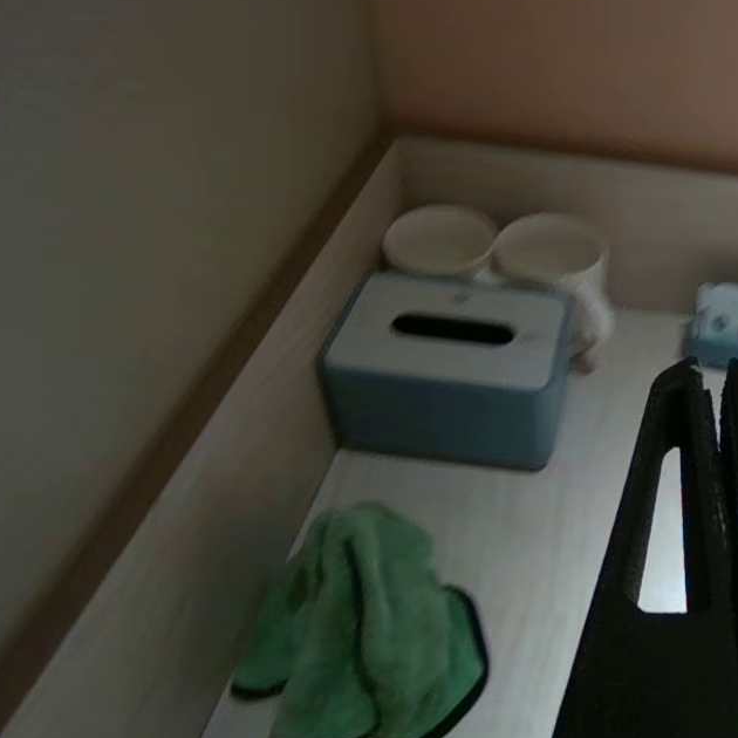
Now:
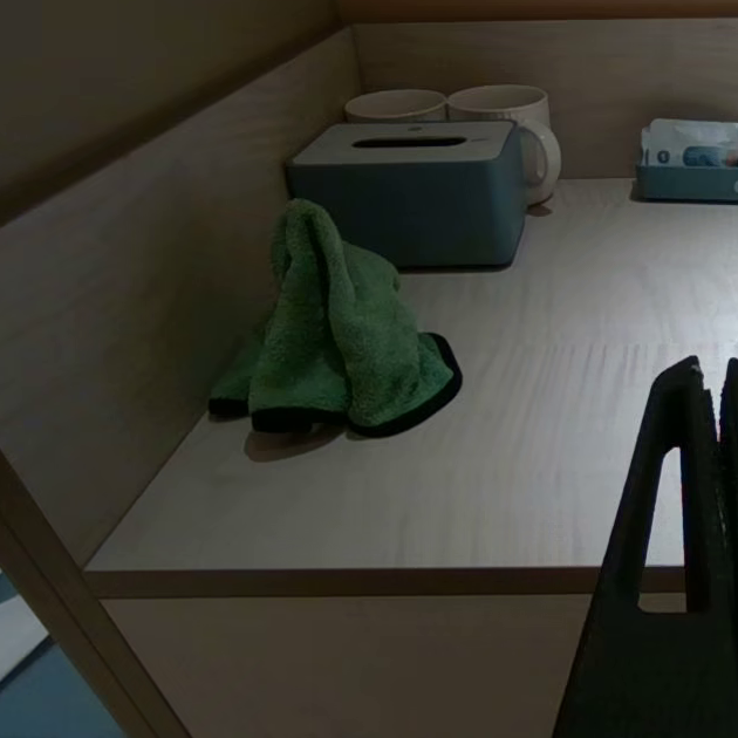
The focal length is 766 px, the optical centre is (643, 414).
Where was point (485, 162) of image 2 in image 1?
[533, 391]
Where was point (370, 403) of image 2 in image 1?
[399, 731]
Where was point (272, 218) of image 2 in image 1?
[301, 428]
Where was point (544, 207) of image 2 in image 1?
[587, 361]
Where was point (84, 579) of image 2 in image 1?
out of view
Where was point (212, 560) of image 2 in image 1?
out of view
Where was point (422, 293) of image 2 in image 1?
[449, 500]
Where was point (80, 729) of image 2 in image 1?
out of view
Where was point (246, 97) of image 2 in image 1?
[282, 321]
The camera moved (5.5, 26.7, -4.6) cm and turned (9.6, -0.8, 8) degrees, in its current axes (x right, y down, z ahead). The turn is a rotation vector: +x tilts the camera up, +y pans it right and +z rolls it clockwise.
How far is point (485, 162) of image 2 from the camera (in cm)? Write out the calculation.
Same point in image 1: (533, 391)
Lens distortion: small
Corrected for the turn = (533, 391) rotated by (-9.6, 0.8, -8) degrees = (550, 535)
Parallax in y = 535 − 162 = 373 px
Pixels from centre = 535 − 414 = 121 px
Depth = (focal length × move down − pixels from centre × move ahead) / parallax = (766 × 26.7 − 121 × (-4.6)) / 373 = (20452.2 − (-556.6)) / 373 = 21008.8 / 373 = 56.3 cm
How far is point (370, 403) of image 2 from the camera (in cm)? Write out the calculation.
Same point in image 1: (399, 731)
Lens distortion: small
Corrected for the turn = (399, 731) rotated by (-9.6, 0.8, -8) degrees = (448, 926)
Parallax in y = 926 − 403 = 523 px
Pixels from centre = 926 − 414 = 512 px
Depth = (focal length × move down − pixels from centre × move ahead) / parallax = (766 × 26.7 − 512 × (-4.6)) / 523 = (20452.2 − (-2355.2)) / 523 = 22807.4 / 523 = 43.6 cm
